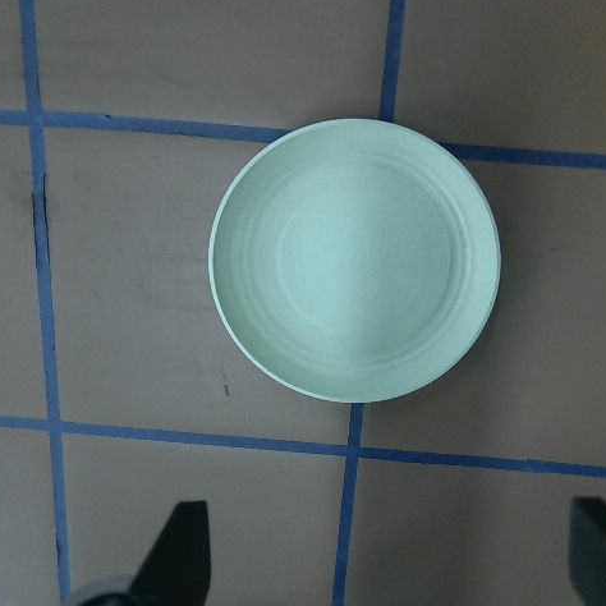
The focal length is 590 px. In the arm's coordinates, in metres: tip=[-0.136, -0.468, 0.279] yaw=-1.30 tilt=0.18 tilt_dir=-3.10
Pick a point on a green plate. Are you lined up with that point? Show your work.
Green plate: at (354, 258)
Going straight down, the gripper lands at: (371, 274)
Error right in the picture ≈ -0.012 m
Error up in the picture ≈ 0.012 m
Picture right, in the arm's axes = (cos(yaw), sin(yaw)) = (cos(-1.30), sin(-1.30)) = (0.267, -0.964)
Picture up, in the arm's axes = (-sin(yaw), cos(yaw)) = (0.964, 0.267)
Move = error right * picture right + error up * picture up = -0.012 * (0.267, -0.964) + 0.012 * (0.964, 0.267) = (0.008, 0.015) m
Goal = tip + move = (-0.136, -0.468) + (0.008, 0.015) = (-0.128, -0.453) m
Length of the move = sqrt(0.008^2 + 0.015^2) = 0.017 m
Lined up (within 0.02 m)? 0.017 < 0.02, so yes
